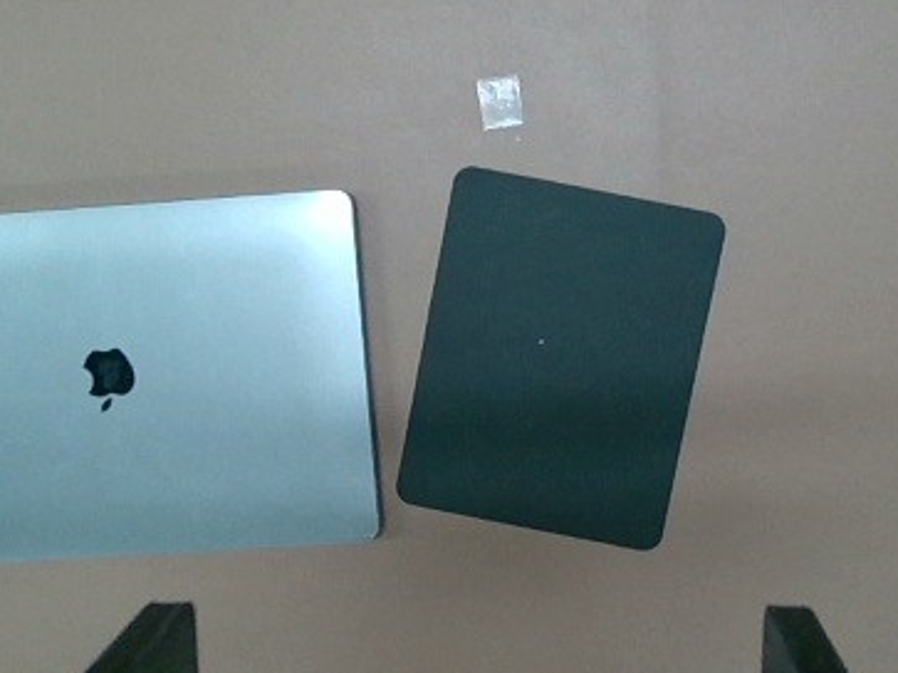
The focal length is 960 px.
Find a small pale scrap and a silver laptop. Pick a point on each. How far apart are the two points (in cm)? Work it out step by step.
Small pale scrap: at (498, 92), depth ≈ 56.2 cm
Silver laptop: at (115, 379), depth ≈ 56.8 cm
Difference across the image ≈ 28.4 cm
Depth difference = 56.8 − 56.2 = 0.6 cm
Total distance = √(difference across the image² + depth difference²) = √(28.4² + 0.6²) = 28.4 cm
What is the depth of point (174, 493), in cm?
57.3
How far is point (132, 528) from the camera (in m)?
0.576
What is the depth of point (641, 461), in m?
0.574
